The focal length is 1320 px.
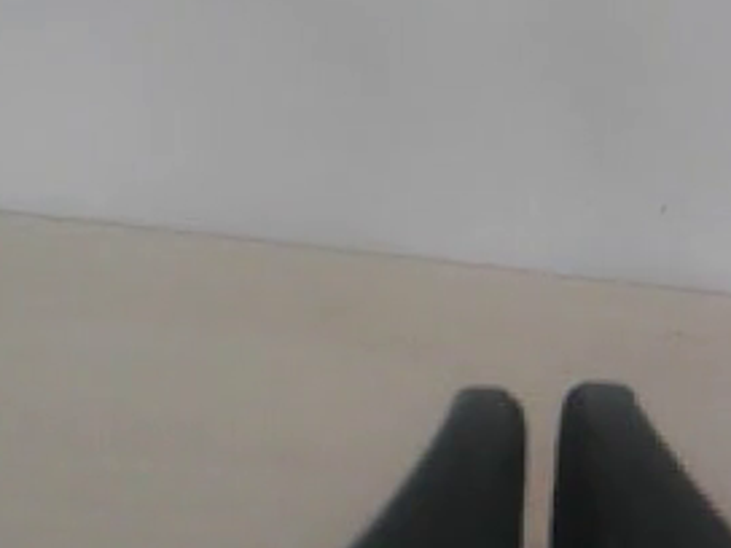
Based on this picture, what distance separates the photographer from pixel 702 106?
2.214 ft

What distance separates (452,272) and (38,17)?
0.25 meters

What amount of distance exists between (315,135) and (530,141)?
114 millimetres

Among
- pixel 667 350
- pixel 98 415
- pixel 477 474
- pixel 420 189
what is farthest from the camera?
pixel 420 189

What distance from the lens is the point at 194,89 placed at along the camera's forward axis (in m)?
0.70

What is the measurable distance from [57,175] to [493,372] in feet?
0.88

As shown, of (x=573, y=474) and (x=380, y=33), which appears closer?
(x=573, y=474)

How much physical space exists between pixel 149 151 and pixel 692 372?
307 mm

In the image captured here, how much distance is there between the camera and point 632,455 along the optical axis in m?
0.10

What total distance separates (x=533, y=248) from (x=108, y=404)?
0.830 feet

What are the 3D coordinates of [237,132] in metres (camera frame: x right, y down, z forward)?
(-0.067, -0.075, 0.710)

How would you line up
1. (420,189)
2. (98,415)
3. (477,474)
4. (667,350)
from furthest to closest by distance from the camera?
(420,189) → (667,350) → (98,415) → (477,474)

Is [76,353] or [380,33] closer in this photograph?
[76,353]

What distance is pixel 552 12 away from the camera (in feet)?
2.18

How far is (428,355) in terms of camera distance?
62.5 centimetres

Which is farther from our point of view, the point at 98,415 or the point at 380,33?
the point at 380,33

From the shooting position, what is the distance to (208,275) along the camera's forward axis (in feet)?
2.27

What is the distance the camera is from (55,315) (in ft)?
2.09

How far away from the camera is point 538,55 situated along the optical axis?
674 mm

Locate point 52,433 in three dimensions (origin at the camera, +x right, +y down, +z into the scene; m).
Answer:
(-0.120, 0.061, 0.549)

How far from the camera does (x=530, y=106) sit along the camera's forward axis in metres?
0.69

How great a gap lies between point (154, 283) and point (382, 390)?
0.15m

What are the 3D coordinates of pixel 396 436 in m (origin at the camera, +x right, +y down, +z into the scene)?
(0.013, 0.067, 0.560)
